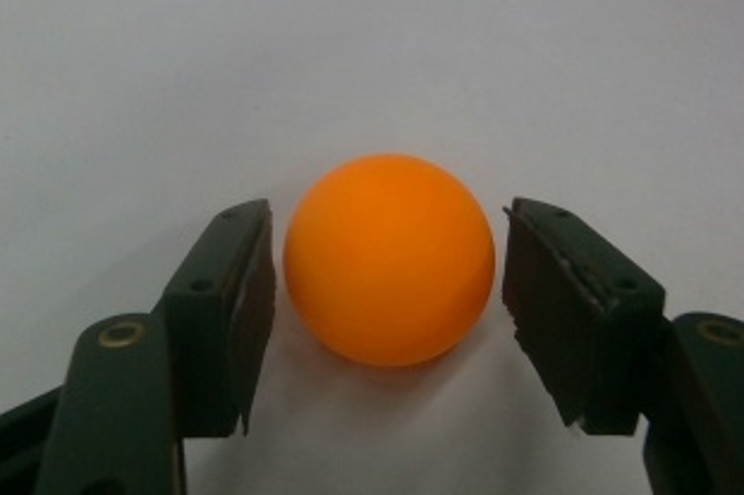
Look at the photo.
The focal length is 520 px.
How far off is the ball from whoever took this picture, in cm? 7.2
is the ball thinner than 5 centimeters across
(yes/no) yes
